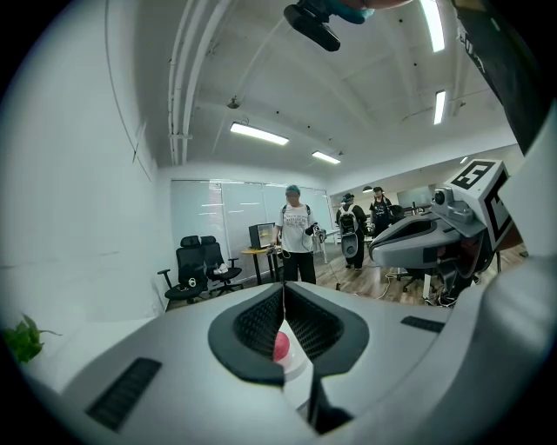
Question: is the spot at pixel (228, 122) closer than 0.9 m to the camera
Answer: no

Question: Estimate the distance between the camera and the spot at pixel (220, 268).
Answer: Maybe 2.24 m.

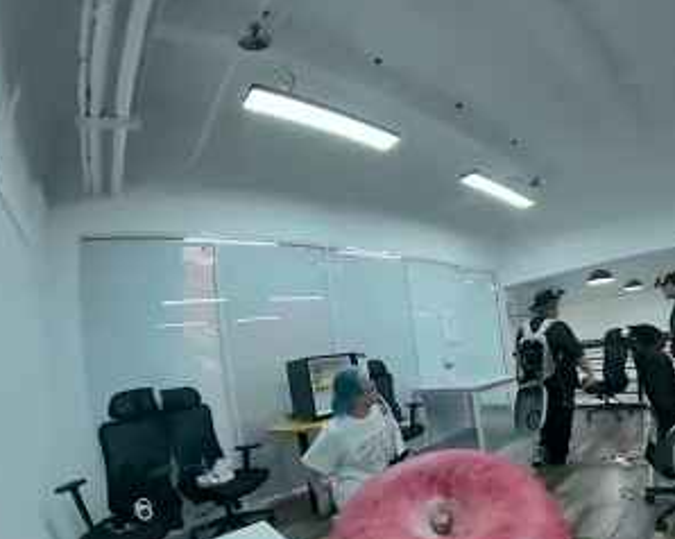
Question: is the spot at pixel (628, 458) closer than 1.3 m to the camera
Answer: no

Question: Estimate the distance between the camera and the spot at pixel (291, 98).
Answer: Maybe 2.31 m.

